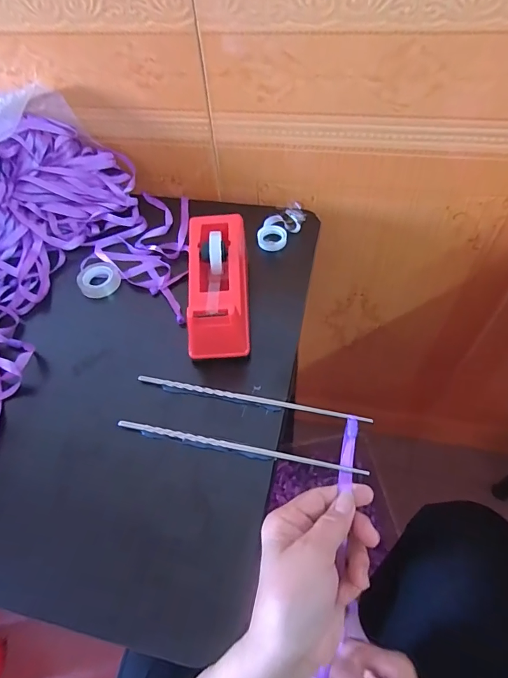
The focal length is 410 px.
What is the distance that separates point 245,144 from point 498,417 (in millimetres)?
865

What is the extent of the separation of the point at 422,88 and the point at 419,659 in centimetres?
67.1

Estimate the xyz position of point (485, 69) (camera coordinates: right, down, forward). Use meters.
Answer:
(0.240, -0.280, 0.422)

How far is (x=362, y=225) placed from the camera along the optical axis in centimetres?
60.2

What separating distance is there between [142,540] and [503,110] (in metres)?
0.564

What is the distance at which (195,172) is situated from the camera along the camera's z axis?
59.0 cm

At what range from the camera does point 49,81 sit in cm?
52.6

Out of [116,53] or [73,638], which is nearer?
[116,53]

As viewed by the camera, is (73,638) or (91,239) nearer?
(91,239)

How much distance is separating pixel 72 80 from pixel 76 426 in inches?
17.19

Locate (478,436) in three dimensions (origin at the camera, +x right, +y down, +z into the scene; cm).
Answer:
(57.0, 24.7, 103.2)

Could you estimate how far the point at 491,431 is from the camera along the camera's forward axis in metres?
1.006

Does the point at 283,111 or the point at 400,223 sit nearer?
the point at 283,111

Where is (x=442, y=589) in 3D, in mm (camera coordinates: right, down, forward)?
(246, 327, 531)

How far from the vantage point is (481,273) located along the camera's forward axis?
2.041ft

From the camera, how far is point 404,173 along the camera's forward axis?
528 mm

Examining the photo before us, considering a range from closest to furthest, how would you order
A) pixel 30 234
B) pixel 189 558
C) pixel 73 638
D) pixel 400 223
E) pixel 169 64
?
pixel 189 558
pixel 169 64
pixel 30 234
pixel 400 223
pixel 73 638

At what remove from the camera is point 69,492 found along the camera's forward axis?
352 mm

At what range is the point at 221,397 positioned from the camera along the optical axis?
386mm

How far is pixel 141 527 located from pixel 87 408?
0.126 meters

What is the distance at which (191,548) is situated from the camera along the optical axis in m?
0.311

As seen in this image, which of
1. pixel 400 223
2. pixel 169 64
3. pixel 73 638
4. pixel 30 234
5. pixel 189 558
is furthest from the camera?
pixel 73 638

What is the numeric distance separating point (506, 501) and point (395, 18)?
1.110 metres
